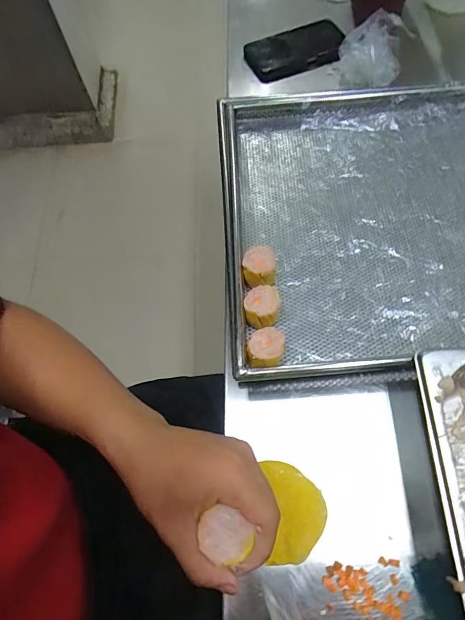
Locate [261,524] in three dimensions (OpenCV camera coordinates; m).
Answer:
(0.020, 0.138, 0.231)

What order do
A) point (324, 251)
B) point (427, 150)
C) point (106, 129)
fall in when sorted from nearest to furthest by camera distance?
point (324, 251), point (427, 150), point (106, 129)

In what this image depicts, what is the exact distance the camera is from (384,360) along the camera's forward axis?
34.8cm

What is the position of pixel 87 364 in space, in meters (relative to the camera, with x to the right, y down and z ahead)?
(-0.128, 0.051, 0.352)

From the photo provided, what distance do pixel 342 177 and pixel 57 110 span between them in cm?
158.3

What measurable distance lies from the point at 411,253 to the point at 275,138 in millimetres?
263

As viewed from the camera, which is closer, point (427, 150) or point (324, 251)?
point (324, 251)

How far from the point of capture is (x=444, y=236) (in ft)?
1.460

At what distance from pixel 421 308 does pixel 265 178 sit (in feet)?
0.886

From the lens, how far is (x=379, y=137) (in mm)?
533

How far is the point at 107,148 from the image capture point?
1777 millimetres

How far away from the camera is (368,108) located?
1.806 ft

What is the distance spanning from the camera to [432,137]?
523 mm

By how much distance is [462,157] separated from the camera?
1.645 ft

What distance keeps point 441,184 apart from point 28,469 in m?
0.569

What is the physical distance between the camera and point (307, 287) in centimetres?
42.9

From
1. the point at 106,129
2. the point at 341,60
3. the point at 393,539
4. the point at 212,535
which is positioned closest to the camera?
the point at 212,535

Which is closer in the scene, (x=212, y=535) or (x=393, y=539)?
(x=212, y=535)

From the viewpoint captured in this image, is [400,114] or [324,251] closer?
[324,251]

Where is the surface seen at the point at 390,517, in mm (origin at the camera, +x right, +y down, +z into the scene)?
(153, 200, 335)

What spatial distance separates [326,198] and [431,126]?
20.2 cm

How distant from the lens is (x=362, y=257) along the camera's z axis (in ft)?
1.442

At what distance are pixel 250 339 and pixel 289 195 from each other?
22.9 centimetres
